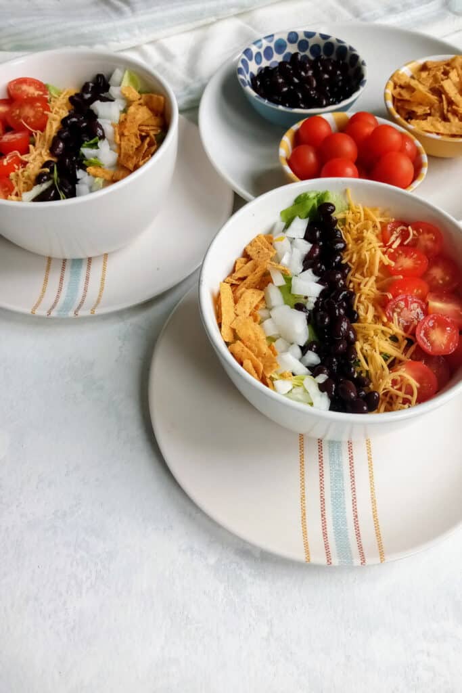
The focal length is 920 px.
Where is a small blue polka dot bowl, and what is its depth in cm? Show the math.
Location: (308, 54)
Edge pixels: (238, 78), (364, 63)
Size in the image = sqrt((364 - 238)**2 + (78 - 63)**2) = 127 px
Real size ~ 9.1 cm
Distance = focal length * real size / size in the image = 920 * 9.1 / 127 = 65.9 cm
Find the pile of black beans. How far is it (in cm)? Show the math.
Location: (335, 319)
Edge pixels: (320, 204), (351, 412)
Size in the image = sqrt((351 - 320)**2 + (412 - 204)**2) = 210 px
Real size ~ 11.4 cm
Distance = focal length * real size / size in the image = 920 * 11.4 / 210 = 49.9 cm
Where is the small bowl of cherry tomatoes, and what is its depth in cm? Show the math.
Location: (352, 150)
Edge pixels: (279, 143), (426, 157)
Size in the image = sqrt((426 - 279)**2 + (157 - 143)**2) = 148 px
Real size ~ 9.6 cm
Distance = focal length * real size / size in the image = 920 * 9.6 / 148 = 59.7 cm
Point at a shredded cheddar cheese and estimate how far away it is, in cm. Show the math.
Location: (370, 309)
Edge pixels: (349, 193), (395, 409)
Size in the image = sqrt((395 - 349)**2 + (409 - 193)**2) = 221 px
Real size ~ 12.2 cm
Distance = focal length * real size / size in the image = 920 * 12.2 / 221 = 50.8 cm
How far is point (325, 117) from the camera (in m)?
0.62
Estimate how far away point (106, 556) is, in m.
0.50
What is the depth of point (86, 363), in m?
0.56
